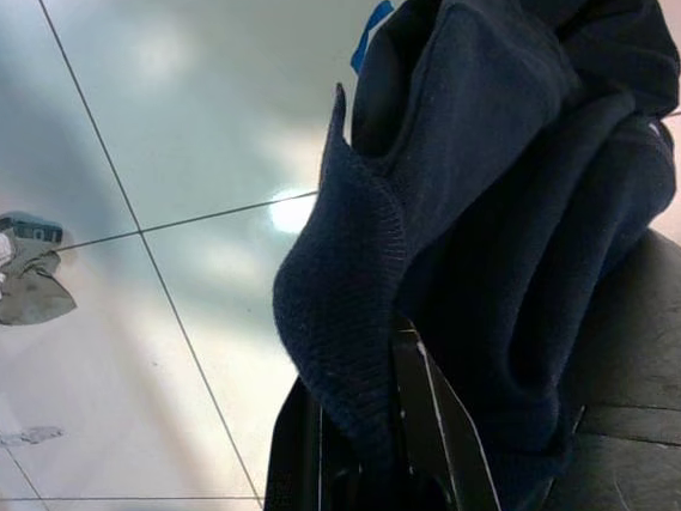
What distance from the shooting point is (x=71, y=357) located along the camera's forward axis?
918 mm

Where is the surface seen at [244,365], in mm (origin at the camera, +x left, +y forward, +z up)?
(171, 850, -196)

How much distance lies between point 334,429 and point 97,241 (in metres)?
0.842

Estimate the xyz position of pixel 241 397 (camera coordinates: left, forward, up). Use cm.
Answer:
(18.4, 88.0, -26.3)

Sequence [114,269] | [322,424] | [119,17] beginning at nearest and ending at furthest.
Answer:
[322,424] → [119,17] → [114,269]

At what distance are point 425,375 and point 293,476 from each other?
24 mm

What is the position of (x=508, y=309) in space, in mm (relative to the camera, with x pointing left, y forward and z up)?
(-41, 120, -13)

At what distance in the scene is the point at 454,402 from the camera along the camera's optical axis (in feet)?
0.241

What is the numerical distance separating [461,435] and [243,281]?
0.731m

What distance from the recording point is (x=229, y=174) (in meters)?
0.696

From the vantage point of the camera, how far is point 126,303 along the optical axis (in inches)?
33.13

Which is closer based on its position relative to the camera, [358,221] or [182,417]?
[358,221]

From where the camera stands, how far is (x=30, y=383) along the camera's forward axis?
97.5 cm

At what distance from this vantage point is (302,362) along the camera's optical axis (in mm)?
71

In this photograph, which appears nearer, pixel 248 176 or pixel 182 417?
pixel 248 176

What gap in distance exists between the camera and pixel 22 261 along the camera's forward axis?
81.0 centimetres

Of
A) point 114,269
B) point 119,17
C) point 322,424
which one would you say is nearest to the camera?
point 322,424

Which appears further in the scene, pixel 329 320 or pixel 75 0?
pixel 75 0

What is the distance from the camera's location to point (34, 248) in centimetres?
80.2

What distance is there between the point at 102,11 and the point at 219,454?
787 millimetres

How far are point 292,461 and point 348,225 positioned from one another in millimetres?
36

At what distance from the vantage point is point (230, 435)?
3.015 ft

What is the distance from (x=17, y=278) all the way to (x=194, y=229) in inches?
13.70
